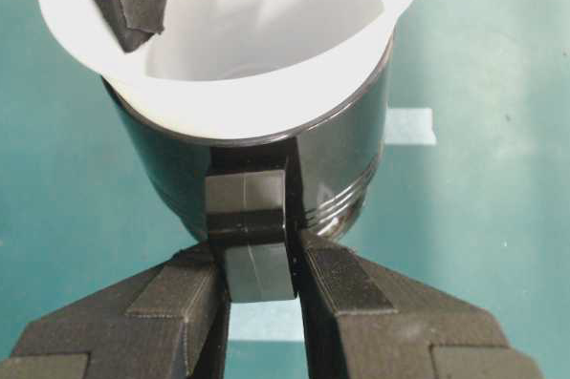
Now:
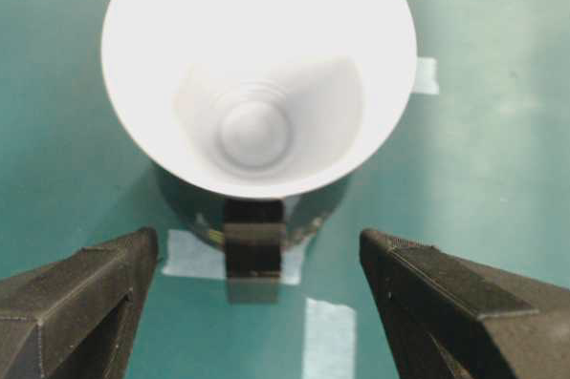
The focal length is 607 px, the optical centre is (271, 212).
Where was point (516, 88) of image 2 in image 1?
[511, 131]
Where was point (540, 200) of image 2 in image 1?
[538, 241]
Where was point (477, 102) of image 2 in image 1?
[474, 148]
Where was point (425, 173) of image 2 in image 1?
[426, 221]
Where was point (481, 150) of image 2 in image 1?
[479, 195]
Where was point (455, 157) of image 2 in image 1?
[455, 203]
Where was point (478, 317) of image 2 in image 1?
on the gripper
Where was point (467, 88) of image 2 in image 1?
[463, 135]
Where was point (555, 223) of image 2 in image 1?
[552, 263]
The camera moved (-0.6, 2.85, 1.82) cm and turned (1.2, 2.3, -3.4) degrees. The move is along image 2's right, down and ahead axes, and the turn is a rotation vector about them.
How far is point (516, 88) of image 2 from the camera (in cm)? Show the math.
Match in image 1: (511, 131)
Lens distortion: small
Corrected for the turn = (511, 131) rotated by (-1.2, -2.3, 3.4) degrees = (487, 158)
Disparity in y = 158 - 88 = 70 px
Pixels from centre = 158 - 212 = -54 px
Depth = (focal length * move down - pixels from centre * move ahead) / disparity = (607 * 2.85 - (-54) * 1.82) / 70 = (1729.95 - (-98.28)) / 70 = 1828.23 / 70 = 26.1 cm
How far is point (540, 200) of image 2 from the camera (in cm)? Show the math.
Match in image 1: (538, 241)
Lens distortion: small
Corrected for the turn = (538, 241) rotated by (-1.2, -2.3, 3.4) degrees = (507, 268)
Disparity in y = 268 - 200 = 68 px
Pixels from centre = 268 - 212 = 56 px
Depth = (focal length * move down - pixels from centre * move ahead) / disparity = (607 * 2.85 - 56 * 1.82) / 68 = (1729.95 - 101.92) / 68 = 1628.03 / 68 = 23.9 cm
